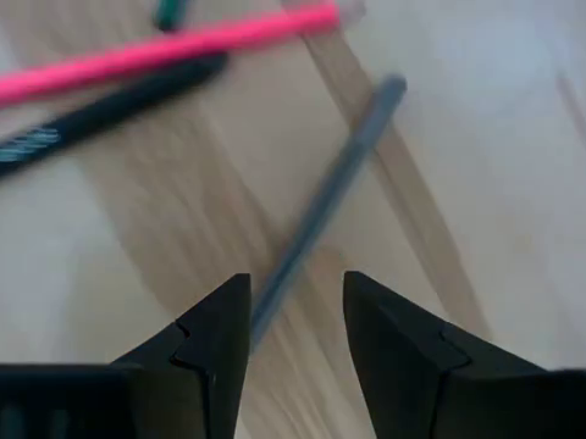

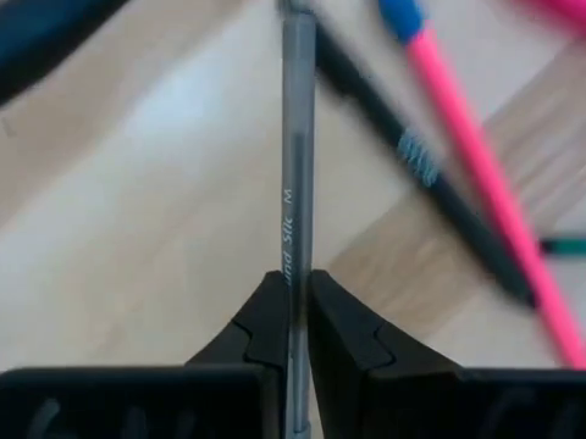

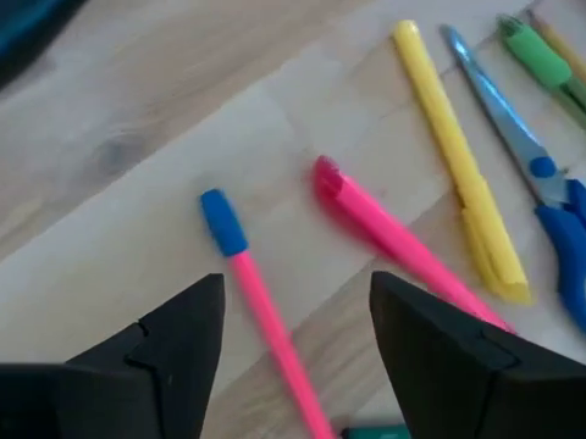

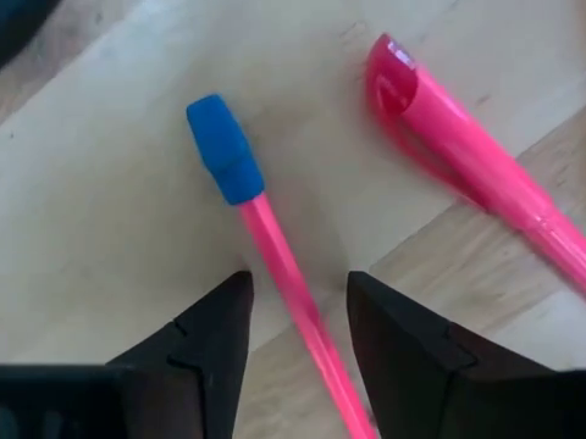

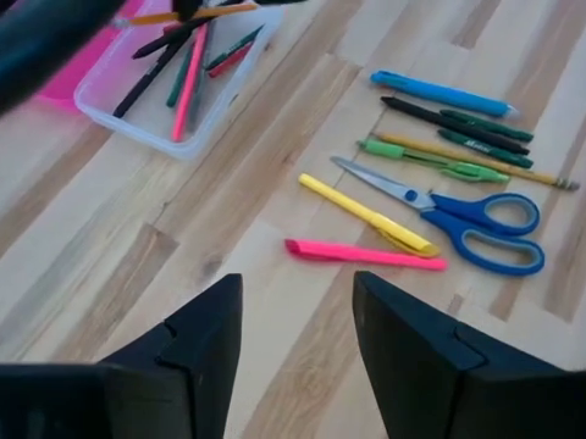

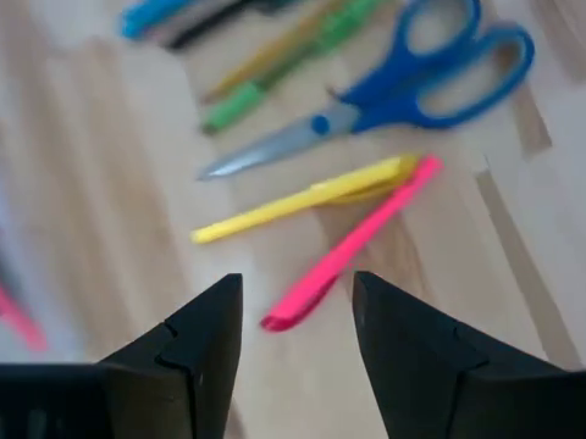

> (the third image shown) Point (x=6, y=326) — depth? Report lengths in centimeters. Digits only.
12.7
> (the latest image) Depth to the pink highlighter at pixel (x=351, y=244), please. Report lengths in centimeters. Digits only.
23.0
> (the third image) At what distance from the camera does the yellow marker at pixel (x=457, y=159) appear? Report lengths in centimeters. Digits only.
17.9
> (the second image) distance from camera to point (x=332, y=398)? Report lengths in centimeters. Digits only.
7.5
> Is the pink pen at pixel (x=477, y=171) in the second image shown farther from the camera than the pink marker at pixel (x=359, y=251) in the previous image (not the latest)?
No
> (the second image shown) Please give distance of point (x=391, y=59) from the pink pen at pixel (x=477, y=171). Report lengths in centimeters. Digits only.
5.2
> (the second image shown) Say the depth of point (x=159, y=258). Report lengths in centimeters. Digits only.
14.2
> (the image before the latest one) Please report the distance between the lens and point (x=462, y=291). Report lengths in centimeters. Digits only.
33.9
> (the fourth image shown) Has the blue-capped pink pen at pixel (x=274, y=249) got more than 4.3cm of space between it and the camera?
Yes
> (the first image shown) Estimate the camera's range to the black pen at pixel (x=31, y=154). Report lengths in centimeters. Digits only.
12.1
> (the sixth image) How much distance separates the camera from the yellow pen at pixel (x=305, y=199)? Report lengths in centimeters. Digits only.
23.1
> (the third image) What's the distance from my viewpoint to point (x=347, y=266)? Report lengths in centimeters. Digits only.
16.8
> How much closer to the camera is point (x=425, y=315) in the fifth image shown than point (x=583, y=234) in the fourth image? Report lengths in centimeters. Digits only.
2.2
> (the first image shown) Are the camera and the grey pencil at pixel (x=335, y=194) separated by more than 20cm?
No
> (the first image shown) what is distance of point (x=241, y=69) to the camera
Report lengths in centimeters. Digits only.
13.8
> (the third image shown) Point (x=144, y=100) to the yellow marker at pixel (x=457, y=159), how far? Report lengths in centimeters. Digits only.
13.3
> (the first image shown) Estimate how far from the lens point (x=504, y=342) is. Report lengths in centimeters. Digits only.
15.8
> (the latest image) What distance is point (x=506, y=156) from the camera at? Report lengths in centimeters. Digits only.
22.8
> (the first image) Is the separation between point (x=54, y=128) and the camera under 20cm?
Yes
